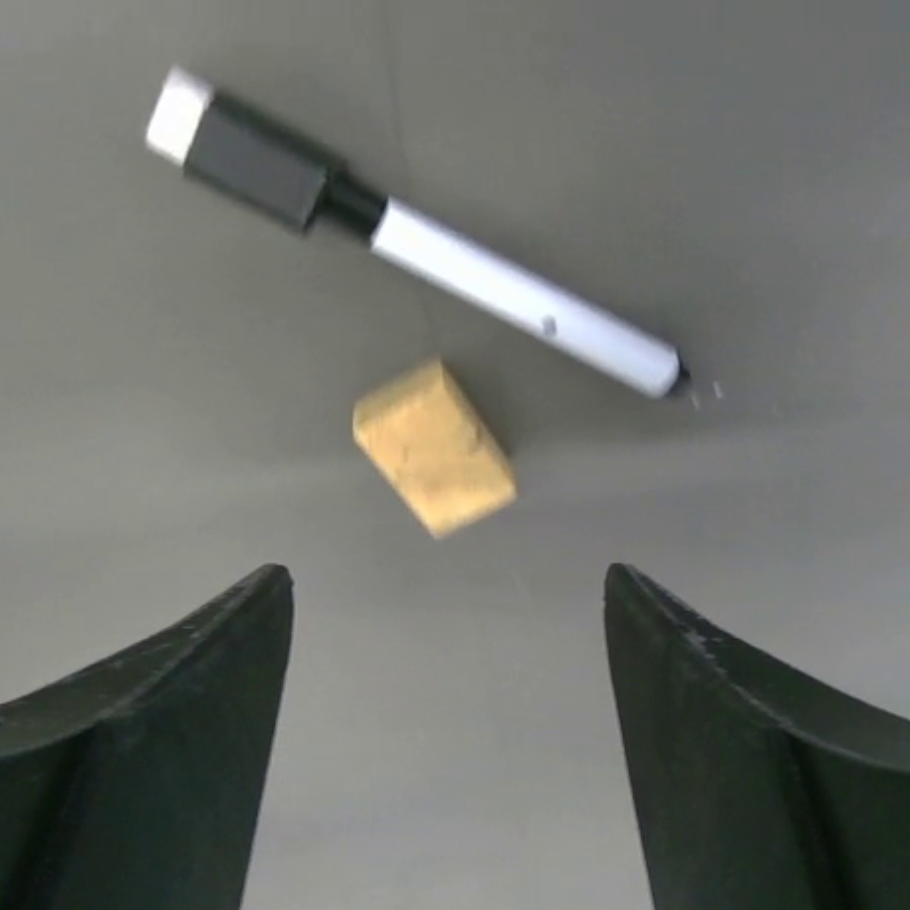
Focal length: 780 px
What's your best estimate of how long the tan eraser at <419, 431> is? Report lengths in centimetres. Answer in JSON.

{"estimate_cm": 3.5}

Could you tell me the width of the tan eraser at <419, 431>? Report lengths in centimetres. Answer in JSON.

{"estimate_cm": 2.3}

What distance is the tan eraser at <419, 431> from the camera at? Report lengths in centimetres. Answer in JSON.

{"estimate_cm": 16.1}

